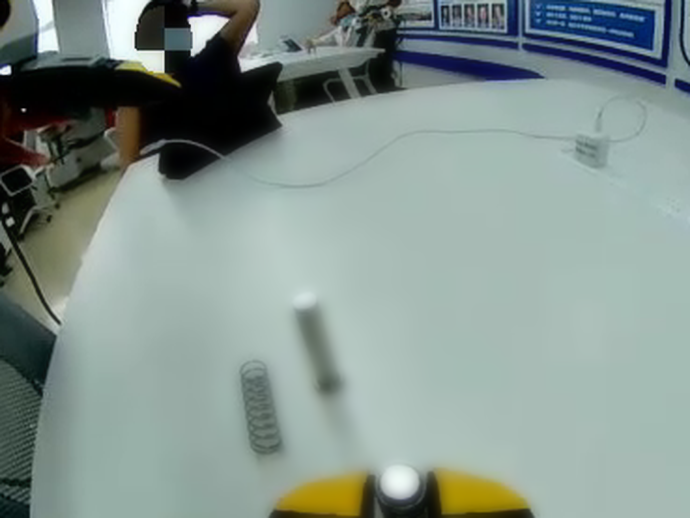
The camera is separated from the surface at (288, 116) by 742 mm.
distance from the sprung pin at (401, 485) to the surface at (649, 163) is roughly 523 mm
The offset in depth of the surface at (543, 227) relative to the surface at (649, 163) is -101 mm.
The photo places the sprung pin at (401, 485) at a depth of 102 mm.
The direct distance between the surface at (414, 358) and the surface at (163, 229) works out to 321 mm.
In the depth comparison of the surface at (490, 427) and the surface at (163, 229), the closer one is the surface at (490, 427).
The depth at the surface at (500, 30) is 2517 mm.
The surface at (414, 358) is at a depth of 208 mm.
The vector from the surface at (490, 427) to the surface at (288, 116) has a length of 705 mm.
